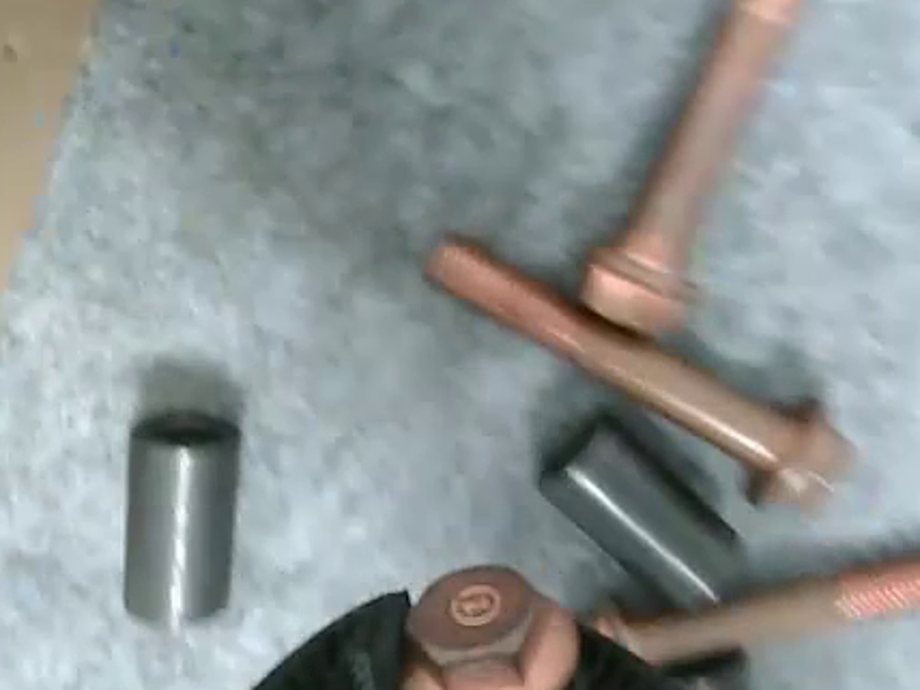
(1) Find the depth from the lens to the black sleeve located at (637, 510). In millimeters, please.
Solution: It's about 160 mm away.
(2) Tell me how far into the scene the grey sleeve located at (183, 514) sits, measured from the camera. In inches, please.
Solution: 6 in.
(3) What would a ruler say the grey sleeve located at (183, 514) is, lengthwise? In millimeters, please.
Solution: Looks like 37 mm.
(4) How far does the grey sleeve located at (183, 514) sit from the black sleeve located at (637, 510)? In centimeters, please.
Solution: About 7 cm apart.
